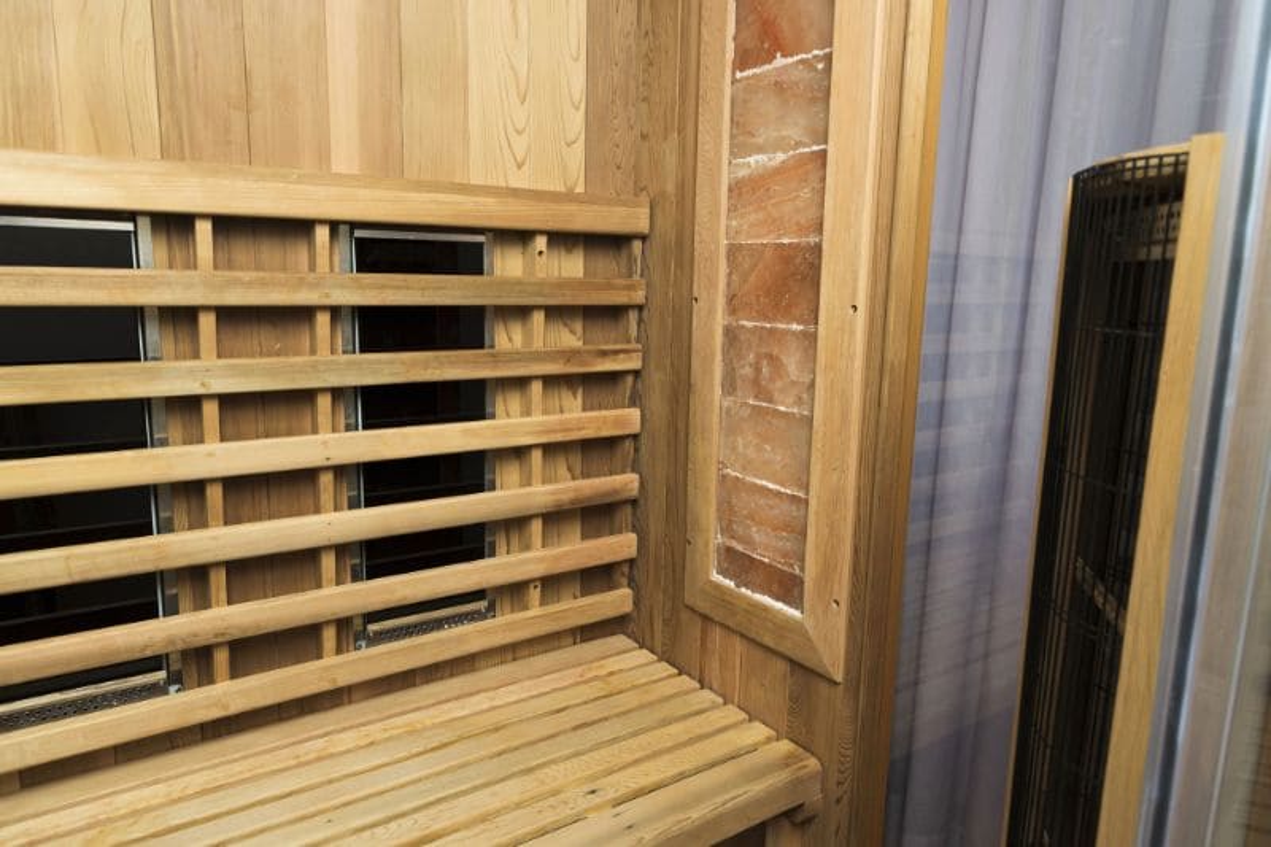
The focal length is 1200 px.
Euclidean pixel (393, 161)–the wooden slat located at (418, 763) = 535 mm
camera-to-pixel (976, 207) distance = 1058 mm
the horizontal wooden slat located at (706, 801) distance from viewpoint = 998 mm
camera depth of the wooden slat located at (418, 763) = 1027 mm
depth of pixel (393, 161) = 1097 mm
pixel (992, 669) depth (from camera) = 1084 mm
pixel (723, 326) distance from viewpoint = 1147 mm
